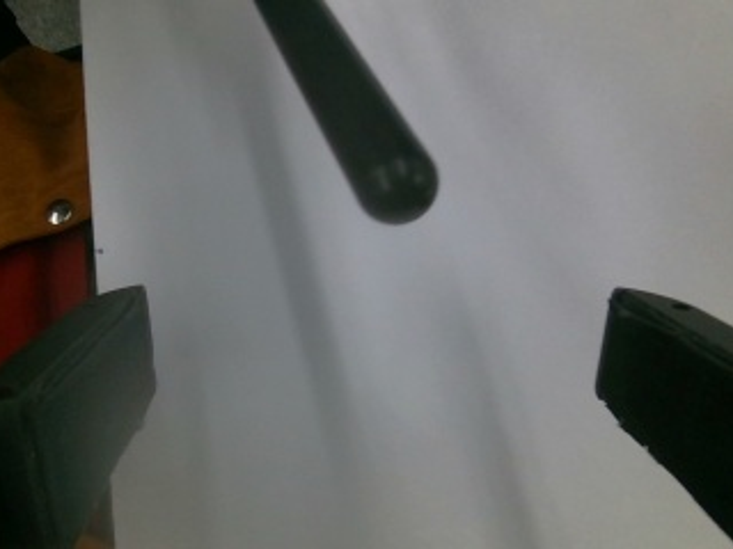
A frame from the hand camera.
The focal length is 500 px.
(1) How far is the surface at (569, 339) away from the surface at (482, 207)? I need it in inches.
Solution: About 2.1 inches.
(2) distance from camera to the surface at (482, 207)? I need it in inches.
Solution: About 6.9 inches.
(3) What is the distance between the camera and the surface at (324, 328)? I need it in inches.
Solution: About 6.8 inches.
(4) How far away from the viewer does the surface at (688, 174) sit? I need it in inches.
Solution: About 6.8 inches.
(5) What's the camera depth reading for the surface at (596, 191)? I need it in inches.
Solution: About 6.9 inches.
(6) What distance separates the surface at (214, 154) from the camera? I need it in inches.
Solution: About 7.3 inches.
(7) In this photo, does the surface at (259, 392) lie less than 9 inches from the point the shot was taken from?
Solution: Yes.
